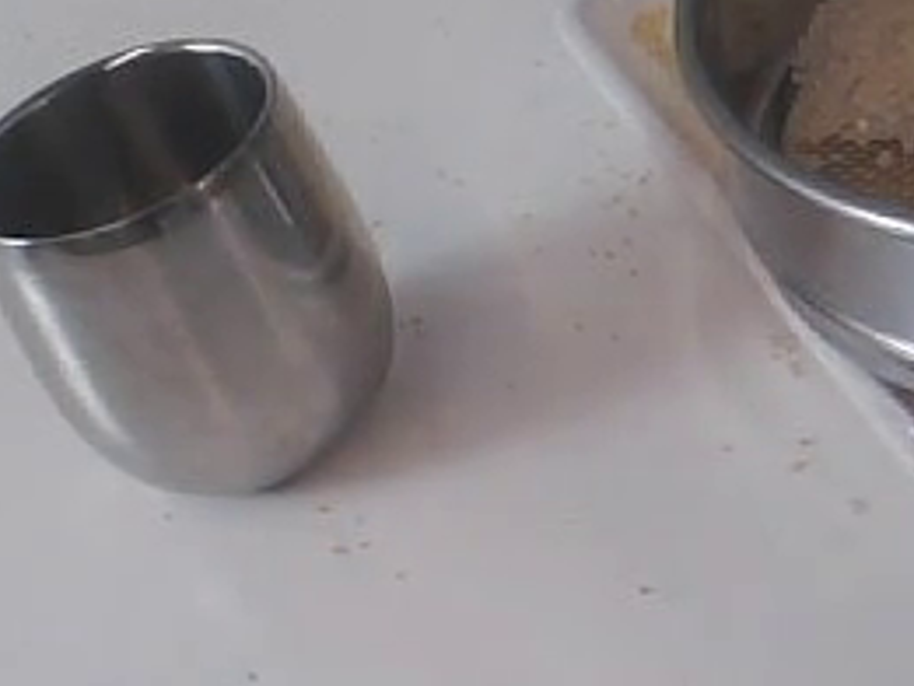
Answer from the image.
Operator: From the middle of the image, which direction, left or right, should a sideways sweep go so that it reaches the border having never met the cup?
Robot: Right.
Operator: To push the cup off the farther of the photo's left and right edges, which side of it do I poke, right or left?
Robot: Left.
